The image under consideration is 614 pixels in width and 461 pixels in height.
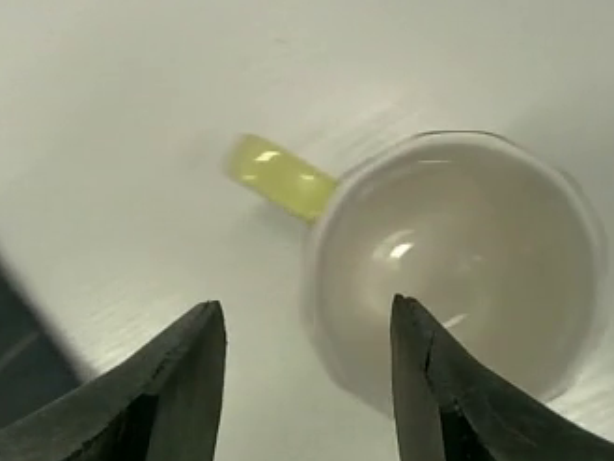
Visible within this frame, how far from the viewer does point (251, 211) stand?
0.321 metres

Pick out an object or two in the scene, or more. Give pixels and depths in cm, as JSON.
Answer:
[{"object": "cup", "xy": [456, 264], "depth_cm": 30.6}]

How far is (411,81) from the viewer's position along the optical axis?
0.322m

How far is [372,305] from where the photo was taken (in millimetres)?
306

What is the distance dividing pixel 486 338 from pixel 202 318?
190 millimetres

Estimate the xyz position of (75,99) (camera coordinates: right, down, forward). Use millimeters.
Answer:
(-103, -58, 332)

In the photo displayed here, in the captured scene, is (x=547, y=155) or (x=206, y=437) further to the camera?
(x=547, y=155)

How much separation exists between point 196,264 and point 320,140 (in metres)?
0.075

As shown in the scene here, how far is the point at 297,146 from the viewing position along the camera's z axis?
32.3 centimetres

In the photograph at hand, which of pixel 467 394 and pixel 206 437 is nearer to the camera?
pixel 467 394

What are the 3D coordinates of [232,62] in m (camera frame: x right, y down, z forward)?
(-0.033, -0.075, 0.328)

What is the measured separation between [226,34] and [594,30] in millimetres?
163

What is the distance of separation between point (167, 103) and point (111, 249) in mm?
68

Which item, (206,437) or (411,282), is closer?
(206,437)

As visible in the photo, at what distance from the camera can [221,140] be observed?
0.325 m

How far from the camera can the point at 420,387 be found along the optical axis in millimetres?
100

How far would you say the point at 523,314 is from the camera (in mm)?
289

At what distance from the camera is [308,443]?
1.016ft
